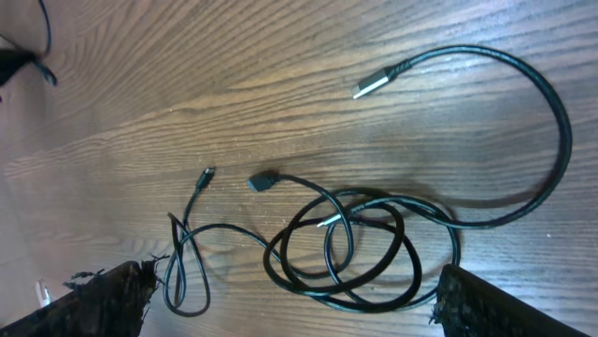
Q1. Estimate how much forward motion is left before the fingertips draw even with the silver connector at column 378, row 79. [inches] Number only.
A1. 5.6

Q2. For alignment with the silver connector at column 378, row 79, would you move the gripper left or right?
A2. right

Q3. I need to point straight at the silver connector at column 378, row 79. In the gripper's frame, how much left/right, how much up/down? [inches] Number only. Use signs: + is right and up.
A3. [2.2, 1.6]

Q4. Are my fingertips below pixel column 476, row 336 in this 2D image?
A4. no

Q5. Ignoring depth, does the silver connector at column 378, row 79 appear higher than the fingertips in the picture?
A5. yes

